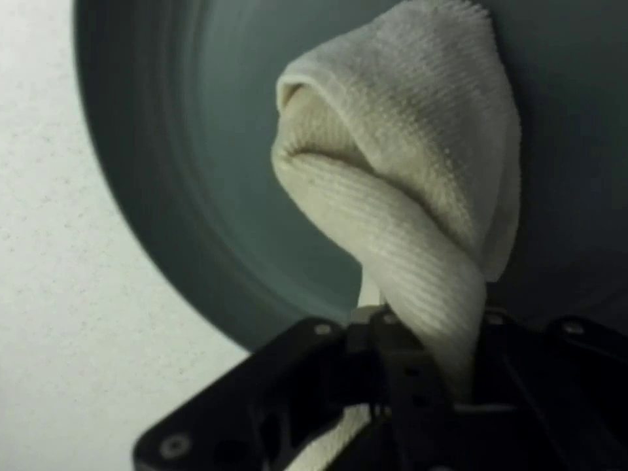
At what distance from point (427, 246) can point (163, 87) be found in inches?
5.49

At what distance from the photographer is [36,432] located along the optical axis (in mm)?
442

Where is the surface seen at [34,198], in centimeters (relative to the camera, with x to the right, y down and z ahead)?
(-16.3, -2.2, 28.4)

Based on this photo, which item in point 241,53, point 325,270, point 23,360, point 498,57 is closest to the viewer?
point 498,57

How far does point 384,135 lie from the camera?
5.18 inches

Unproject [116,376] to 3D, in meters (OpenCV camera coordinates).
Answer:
(-0.144, 0.103, 0.351)

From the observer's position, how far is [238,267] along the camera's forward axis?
245 mm

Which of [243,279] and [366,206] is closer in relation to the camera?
[366,206]

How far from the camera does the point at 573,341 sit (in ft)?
0.372

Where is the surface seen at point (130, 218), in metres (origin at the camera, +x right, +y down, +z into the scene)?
(-0.086, -0.008, 0.227)

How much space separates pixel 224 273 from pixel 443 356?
0.150m

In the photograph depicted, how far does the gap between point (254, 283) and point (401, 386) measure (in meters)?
0.162

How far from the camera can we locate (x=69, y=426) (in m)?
0.415

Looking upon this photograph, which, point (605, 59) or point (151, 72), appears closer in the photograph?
point (605, 59)

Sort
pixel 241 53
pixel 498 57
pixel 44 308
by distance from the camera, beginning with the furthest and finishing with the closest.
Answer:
pixel 44 308 > pixel 241 53 > pixel 498 57

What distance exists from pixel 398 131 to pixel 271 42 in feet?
0.278

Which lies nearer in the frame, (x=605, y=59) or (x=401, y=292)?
(x=401, y=292)

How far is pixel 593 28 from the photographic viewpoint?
0.153m

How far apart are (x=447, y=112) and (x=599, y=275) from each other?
0.340ft

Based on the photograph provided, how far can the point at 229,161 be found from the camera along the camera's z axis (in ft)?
0.725

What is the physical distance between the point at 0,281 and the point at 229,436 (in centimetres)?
32.2

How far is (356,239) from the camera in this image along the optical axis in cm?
13.3

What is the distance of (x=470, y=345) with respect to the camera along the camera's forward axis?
0.117 metres
